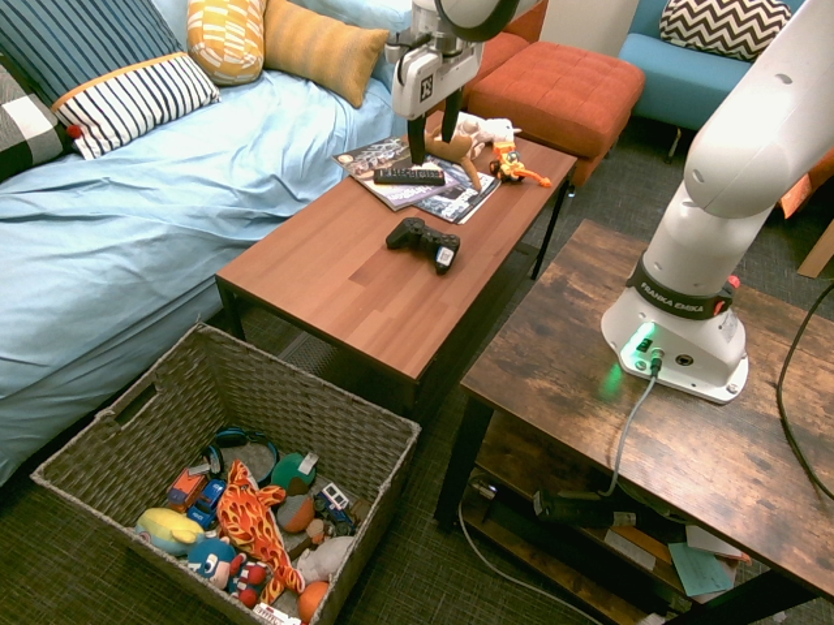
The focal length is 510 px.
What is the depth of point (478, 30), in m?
0.553
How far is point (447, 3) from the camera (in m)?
0.545
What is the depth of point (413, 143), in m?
0.788
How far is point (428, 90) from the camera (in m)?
0.708
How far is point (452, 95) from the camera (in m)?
0.804
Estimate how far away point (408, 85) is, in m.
0.674
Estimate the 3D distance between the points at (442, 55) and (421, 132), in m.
0.107
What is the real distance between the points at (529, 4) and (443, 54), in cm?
14.6
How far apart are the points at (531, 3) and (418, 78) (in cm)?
16.2
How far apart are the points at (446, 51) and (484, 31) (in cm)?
14.0
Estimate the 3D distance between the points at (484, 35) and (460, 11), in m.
0.037
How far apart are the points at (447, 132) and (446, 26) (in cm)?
28.2
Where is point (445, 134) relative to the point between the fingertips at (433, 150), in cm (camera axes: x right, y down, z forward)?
2.0, -3.2, 1.7
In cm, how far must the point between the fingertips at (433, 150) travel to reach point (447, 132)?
4.3
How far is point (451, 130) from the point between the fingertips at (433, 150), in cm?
4.6
